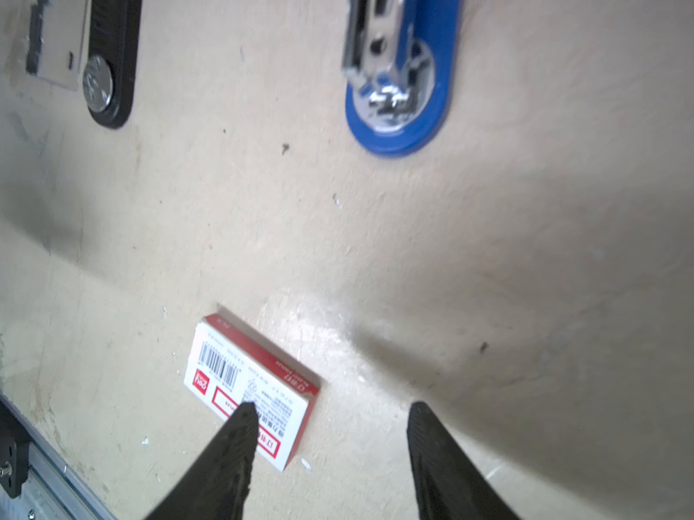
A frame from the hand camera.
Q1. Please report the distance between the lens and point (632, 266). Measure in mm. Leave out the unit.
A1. 89

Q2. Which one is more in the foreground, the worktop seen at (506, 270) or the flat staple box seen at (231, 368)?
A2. worktop

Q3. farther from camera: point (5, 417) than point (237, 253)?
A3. yes

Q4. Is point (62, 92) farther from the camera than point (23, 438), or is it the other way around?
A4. point (23, 438)

